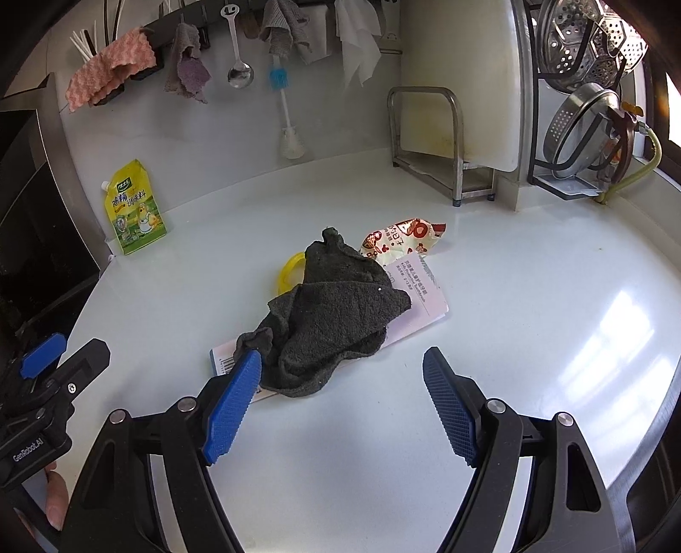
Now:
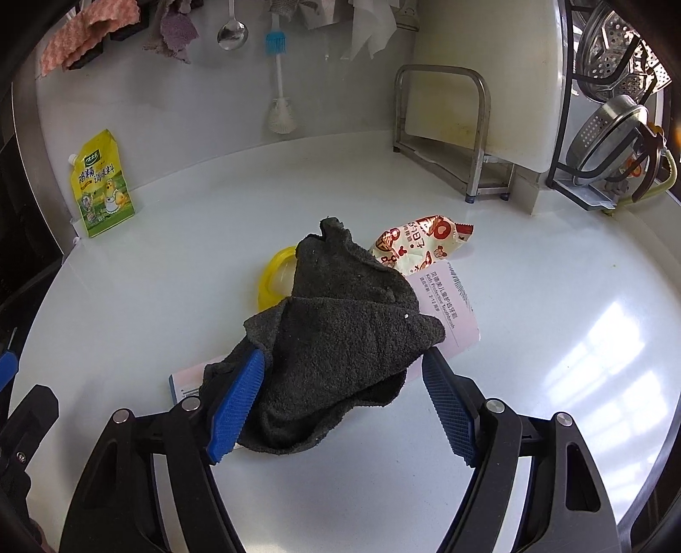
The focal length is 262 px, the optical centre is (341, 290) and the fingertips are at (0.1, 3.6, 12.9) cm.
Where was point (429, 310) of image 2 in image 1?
[403, 288]
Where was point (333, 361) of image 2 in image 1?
[329, 322]
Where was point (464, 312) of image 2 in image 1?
[432, 289]
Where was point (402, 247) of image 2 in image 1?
[384, 245]
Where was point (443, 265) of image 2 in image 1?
[414, 255]
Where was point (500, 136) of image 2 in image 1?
[474, 144]
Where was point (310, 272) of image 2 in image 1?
[315, 267]
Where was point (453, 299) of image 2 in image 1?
[423, 280]
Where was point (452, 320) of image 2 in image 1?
[423, 296]
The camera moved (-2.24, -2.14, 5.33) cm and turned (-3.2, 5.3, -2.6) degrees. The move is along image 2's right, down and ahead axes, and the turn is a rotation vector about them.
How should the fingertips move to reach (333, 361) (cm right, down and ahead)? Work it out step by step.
Match in image 1: (329, 322)
Lens distortion: small
Without the rotation = (329, 322) rotated by (3.2, -5.3, 2.6) degrees = (304, 306)
Shift in y = 306 - 361 = -55 px
Pixels from centre = 306 - 290 = 16 px
Depth = (focal length × move down - pixels from centre × move ahead) / shift = (262 × (-2.14) - 16 × 5.33) / (-55) = (-560.68 - 85.28) / (-55) = -645.96 / (-55) = 11.7 cm
Right of the camera = (x - centre x) × depth / focal length = (333 - 341) × 11.7 / 262 = -0.4 cm
Down from the camera = (y - centre y) × depth / focal length = (361 - 290) × 11.7 / 262 = 3.2 cm
Offset = (right, down, depth) - fingertips = (-0.4, 3.2, 11.7) - (0.1, 3.6, 12.9) = (-0.5, -0.4, -1.2) cm
Between the fingers? yes
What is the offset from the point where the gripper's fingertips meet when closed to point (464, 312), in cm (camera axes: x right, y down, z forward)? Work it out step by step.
Match in image 1: (432, 289)
Lens distortion: too large to triangulate
Depth ≈ 13.8 cm
Right of the camera ≈ 7.0 cm
Down from the camera ≈ 1.3 cm
Offset = (right, down, depth) - fingertips = (7.0, 1.3, 13.8) - (0.1, 3.6, 12.9) = (6.9, -2.3, 0.9) cm
Between the fingers? no
